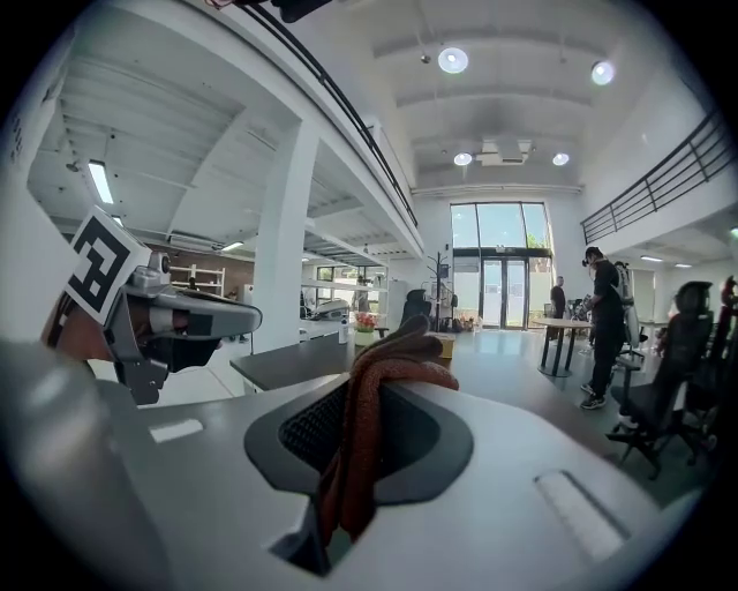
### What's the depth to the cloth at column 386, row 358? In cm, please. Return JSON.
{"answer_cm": 10}

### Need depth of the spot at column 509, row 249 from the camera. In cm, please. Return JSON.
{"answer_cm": 453}

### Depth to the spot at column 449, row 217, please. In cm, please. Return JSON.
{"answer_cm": 521}

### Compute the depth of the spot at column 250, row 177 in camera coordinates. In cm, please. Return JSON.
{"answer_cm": 190}

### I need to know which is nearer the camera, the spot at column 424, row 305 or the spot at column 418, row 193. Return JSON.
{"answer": "spot at column 424, row 305"}

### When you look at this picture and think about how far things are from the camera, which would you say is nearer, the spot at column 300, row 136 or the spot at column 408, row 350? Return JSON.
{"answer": "spot at column 408, row 350"}

